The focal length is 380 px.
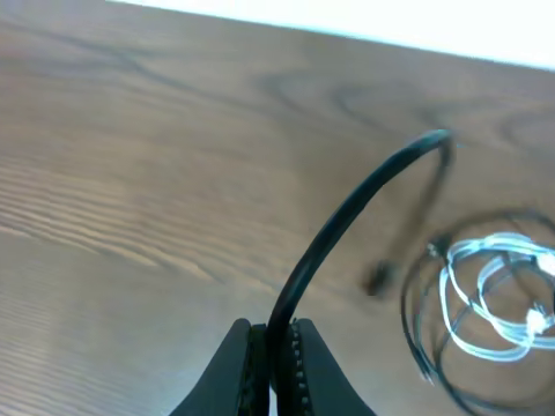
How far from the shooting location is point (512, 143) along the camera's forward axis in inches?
17.53

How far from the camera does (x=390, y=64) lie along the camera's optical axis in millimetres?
485

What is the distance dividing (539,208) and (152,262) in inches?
17.15

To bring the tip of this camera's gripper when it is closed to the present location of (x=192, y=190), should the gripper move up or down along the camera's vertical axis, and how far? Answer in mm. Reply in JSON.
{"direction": "up", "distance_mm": 55}

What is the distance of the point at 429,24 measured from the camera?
46.0 cm

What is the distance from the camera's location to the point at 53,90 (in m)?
0.486

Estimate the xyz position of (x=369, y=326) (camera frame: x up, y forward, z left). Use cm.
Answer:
(-12.2, 38.5, -9.4)

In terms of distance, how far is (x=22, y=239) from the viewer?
424 millimetres

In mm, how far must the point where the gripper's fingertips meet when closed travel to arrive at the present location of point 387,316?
324

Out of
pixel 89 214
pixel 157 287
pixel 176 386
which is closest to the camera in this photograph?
pixel 176 386

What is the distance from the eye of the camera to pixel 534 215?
41.7cm

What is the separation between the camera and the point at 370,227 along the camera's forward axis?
41.8 cm

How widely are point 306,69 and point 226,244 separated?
9.77 inches

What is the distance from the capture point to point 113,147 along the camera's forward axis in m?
0.458

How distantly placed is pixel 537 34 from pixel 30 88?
635 mm

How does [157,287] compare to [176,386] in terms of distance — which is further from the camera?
[157,287]

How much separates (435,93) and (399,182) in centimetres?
13.2

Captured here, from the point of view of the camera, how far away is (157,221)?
1.399 ft

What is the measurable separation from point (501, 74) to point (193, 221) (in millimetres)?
425

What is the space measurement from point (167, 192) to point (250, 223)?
10.6 centimetres

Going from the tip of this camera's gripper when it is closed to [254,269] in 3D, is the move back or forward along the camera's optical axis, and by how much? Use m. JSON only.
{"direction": "forward", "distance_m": 0.311}

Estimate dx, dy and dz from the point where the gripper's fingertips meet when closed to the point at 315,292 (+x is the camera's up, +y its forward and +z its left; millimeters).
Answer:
(-56, 302, -41)

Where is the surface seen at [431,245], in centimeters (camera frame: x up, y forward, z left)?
(-4.1, 41.0, -16.8)

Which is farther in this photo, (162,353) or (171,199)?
(171,199)

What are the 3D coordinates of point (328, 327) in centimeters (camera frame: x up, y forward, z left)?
(-12.3, 38.6, -5.3)

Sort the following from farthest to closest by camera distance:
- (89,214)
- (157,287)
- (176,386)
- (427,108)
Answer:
1. (427,108)
2. (89,214)
3. (157,287)
4. (176,386)

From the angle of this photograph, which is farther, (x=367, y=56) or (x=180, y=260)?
(x=367, y=56)
